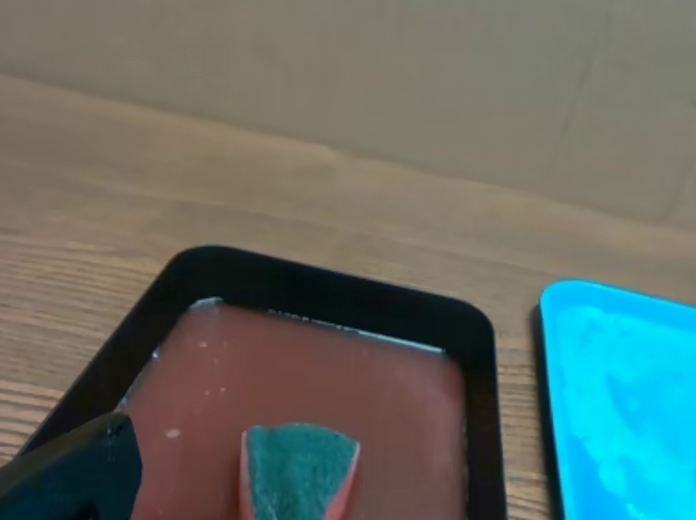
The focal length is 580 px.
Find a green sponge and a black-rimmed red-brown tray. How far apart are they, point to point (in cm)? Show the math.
Green sponge: at (297, 488), depth ≈ 23.6 cm
Black-rimmed red-brown tray: at (322, 356), depth ≈ 33.5 cm
Difference in the image plane ≈ 3.5 cm
Depth difference = 33.5 − 23.6 = 9.9 cm
Distance = √(difference in the image plane² + depth difference²) = √(3.5² + 9.9²) = 10.5 cm
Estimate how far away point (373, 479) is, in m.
0.275
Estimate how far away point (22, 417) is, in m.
0.263
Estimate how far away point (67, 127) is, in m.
0.510
